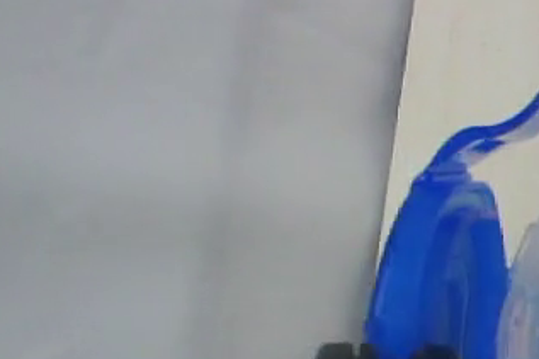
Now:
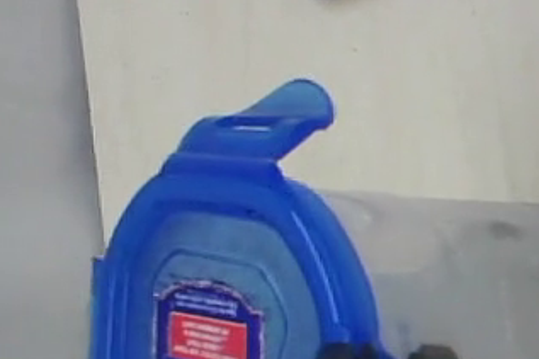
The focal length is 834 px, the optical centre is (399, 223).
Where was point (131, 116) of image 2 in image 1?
[446, 78]
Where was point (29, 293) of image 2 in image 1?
[312, 219]
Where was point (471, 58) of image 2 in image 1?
out of view
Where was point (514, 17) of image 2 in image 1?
out of view
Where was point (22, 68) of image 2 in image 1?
[358, 13]
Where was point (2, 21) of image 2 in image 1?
out of view
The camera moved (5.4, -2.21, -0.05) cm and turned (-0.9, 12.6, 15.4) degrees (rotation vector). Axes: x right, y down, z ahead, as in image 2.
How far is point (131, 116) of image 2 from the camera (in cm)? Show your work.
In image 1: (446, 78)
Lens distortion: small
Corrected for the turn = (446, 78) rotated by (0.9, -12.6, -15.4) degrees = (220, 79)
Disparity in x = 220 − 131 = 89 px
Pixels from centre = 220 − 399 = -179 px
Depth = (focal length × move right − pixels from centre × move ahead) ÷ disparity = (834 × 5.4 − (-179) × (-0.05)) ÷ 89 = (4503.6 − 8.95) ÷ 89 = 4494.65 ÷ 89 = 50.5 cm
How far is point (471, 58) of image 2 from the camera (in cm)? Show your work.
In image 1: out of view, so can't triangulate
Estimated depth ≈ 34.1 cm
